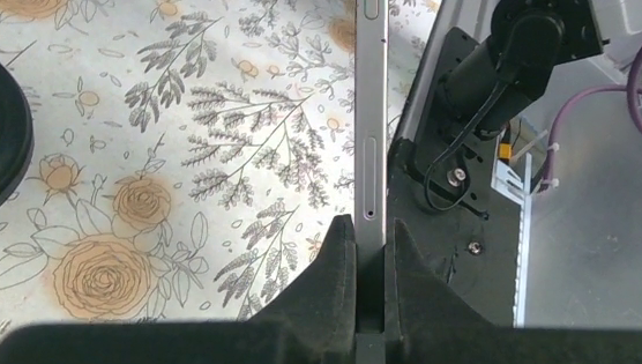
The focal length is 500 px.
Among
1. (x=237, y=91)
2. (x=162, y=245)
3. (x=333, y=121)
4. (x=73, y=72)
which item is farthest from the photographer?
(x=333, y=121)

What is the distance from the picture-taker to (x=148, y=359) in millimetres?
35

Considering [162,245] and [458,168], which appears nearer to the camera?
[162,245]

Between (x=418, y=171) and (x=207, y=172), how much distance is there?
0.478ft

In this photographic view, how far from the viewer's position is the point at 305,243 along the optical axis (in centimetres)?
29.2

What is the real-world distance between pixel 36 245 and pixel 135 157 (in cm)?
6.3

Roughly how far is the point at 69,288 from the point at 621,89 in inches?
25.17

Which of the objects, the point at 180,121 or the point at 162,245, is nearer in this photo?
the point at 162,245

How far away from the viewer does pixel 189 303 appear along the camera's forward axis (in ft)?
0.816

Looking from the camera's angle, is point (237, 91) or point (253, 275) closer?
point (253, 275)

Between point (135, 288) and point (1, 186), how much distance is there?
0.070 metres

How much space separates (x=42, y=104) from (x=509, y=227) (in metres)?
0.313

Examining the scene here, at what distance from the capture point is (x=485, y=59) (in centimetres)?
35.7

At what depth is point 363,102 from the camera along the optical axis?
11.2cm

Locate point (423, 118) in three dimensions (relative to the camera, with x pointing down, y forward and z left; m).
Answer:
(-0.050, 0.386, -0.081)

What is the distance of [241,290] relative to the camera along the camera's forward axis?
263 millimetres

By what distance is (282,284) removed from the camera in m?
0.274

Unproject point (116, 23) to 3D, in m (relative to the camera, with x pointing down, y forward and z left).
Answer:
(-0.094, 0.307, 0.120)

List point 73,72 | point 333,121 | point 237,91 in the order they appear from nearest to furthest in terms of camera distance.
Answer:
point 73,72 < point 237,91 < point 333,121

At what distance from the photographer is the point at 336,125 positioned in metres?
0.349

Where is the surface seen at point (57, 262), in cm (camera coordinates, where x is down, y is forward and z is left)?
(3.5, 23.3, 11.4)

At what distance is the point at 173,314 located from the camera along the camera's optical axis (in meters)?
0.243

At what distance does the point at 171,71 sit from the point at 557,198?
33.5cm
